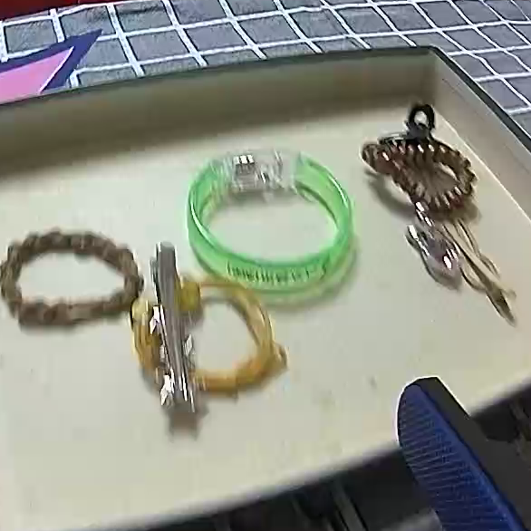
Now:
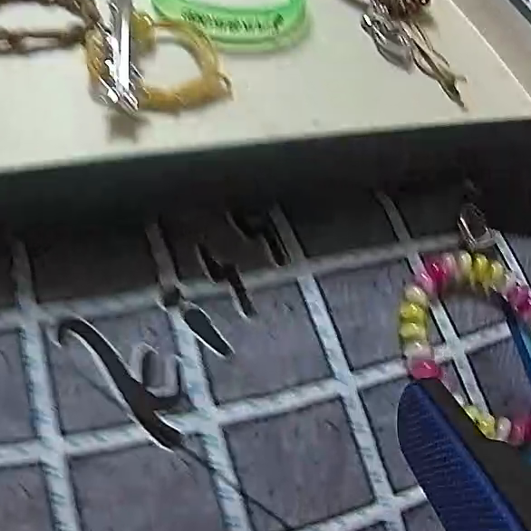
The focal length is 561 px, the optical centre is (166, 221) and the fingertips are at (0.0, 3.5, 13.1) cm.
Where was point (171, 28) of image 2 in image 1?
[218, 287]
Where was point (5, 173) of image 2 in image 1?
out of view
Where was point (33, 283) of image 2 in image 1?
out of view
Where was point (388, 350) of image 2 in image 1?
out of view
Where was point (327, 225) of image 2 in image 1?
[385, 489]
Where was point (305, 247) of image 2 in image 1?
[367, 524]
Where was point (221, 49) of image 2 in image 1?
[271, 305]
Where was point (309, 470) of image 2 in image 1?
out of view
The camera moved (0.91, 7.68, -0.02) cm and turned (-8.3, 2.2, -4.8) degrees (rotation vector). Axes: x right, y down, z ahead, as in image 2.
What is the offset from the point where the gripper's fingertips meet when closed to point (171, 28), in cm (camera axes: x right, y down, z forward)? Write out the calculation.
In image 1: (218, 287)
Lens distortion: small
Without the rotation = (218, 287) rotated by (8.3, -2.2, 4.8) degrees = (194, 209)
Disparity in y = 209 - 28 = 181 px
Pixels from centre = 209 - 221 = -12 px
Depth = (focal length * move down - pixels from centre * move ahead) / disparity = (561 * 7.68 - (-12) * (-0.02)) / 181 = (4308.48 - 0.24) / 181 = 4308.24 / 181 = 23.8 cm
Right of the camera: about 0.3 cm
Down from the camera: about -8.5 cm
Offset = (right, down, depth) - fingertips = (0.3, -8.5, 23.8) - (0.0, 3.5, 13.1) = (0.3, -12.0, 10.7) cm
Between the fingers? no
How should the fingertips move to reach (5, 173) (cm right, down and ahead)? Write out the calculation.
In image 1: out of view, so can't triangulate
Depth by eye: about 14.6 cm
Right of the camera = (x - centre x) * depth / focal length = (5 - 166) * 14.6 / 561 = -4.2 cm
Down from the camera = (y - centre y) * depth / focal length = (173 - 221) * 14.6 / 561 = -1.2 cm
Offset = (right, down, depth) - fingertips = (-4.2, -1.2, 14.6) - (0.0, 3.5, 13.1) = (-4.2, -4.7, 1.5) cm
Between the fingers? no
